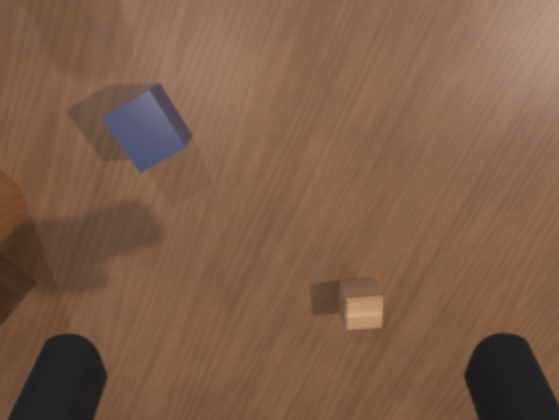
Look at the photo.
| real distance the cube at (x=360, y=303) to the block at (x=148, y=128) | 5 inches. |
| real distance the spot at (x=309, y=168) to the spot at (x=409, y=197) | 2 inches. |
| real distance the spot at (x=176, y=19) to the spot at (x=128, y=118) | 2 inches. |
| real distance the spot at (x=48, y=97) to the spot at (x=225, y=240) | 4 inches. |
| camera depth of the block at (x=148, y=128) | 8 inches. |
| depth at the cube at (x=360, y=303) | 10 inches. |
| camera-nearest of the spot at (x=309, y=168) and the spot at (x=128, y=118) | The spot at (x=128, y=118). |
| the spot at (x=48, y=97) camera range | 8 inches. |
